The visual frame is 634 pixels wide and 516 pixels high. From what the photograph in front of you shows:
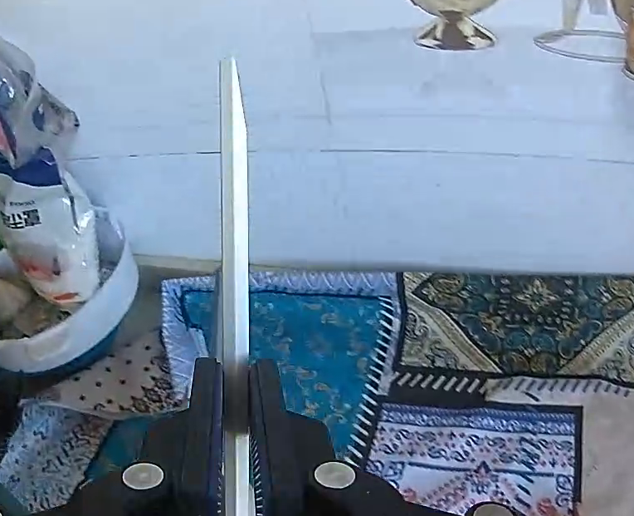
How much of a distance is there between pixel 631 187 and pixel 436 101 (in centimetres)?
16.4

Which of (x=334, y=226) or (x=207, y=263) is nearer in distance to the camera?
(x=334, y=226)

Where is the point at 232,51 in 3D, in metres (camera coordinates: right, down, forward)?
(-0.058, -0.152, 0.353)

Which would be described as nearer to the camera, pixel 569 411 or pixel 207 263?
pixel 569 411

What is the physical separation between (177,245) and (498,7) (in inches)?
14.92

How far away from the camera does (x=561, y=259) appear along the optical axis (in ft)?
1.291

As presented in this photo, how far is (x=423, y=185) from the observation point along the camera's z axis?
390mm

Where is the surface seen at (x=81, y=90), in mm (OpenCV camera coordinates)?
(-208, -152, 410)

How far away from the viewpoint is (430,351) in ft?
1.454

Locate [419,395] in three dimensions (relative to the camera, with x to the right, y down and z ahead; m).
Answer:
(0.087, 0.113, 0.411)

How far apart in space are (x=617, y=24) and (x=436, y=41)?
4.96 inches

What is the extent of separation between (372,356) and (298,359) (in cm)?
6.7

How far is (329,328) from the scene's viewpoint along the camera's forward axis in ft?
1.585

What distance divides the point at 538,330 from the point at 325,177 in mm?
231

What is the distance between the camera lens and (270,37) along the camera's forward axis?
338 mm

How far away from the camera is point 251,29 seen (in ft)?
1.108

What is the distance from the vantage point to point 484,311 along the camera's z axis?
43.3 cm

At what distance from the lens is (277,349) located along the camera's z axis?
47.1 centimetres

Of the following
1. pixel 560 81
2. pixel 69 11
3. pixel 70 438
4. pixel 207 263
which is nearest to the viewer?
pixel 560 81

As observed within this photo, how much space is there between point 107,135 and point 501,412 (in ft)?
1.386

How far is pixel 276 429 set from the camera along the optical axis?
0.304ft

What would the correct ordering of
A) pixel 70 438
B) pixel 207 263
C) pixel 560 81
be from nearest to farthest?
pixel 560 81 → pixel 70 438 → pixel 207 263

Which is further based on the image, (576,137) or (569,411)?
(569,411)
